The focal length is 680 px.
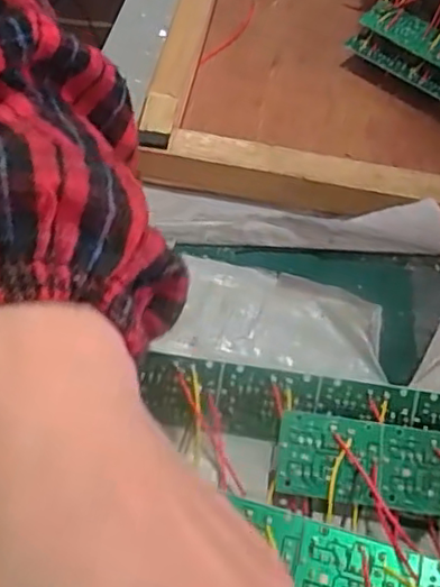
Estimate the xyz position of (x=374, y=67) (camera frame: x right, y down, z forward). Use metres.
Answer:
(0.092, -0.134, 0.387)

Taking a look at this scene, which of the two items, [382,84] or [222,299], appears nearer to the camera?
[222,299]

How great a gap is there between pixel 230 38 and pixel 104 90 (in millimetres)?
205

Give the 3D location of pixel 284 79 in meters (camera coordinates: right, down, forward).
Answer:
(0.037, -0.125, 0.381)

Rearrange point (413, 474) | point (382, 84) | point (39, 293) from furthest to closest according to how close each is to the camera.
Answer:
point (382, 84) → point (413, 474) → point (39, 293)

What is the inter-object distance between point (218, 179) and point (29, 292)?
0.17m

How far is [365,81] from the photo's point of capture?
15.31 inches

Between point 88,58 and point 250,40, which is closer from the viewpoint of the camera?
point 88,58

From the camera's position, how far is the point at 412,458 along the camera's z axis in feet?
0.80

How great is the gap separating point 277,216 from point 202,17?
0.589 ft

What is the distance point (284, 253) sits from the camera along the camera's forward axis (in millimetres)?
314

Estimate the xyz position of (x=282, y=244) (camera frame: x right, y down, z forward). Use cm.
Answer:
(2.8, -2.3, 31.2)

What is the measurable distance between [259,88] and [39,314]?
9.91 inches

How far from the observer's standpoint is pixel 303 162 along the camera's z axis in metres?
0.32

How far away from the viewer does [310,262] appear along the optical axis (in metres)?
0.31

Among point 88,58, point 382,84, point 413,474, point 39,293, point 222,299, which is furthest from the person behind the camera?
point 382,84

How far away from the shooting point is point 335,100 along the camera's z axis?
0.38 m

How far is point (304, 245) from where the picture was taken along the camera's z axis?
0.31 m

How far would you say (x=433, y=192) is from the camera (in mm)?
311

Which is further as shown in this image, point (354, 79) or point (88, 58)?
point (354, 79)

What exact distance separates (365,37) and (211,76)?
0.10 metres

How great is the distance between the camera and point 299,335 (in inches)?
11.13

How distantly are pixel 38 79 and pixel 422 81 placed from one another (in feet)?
0.79
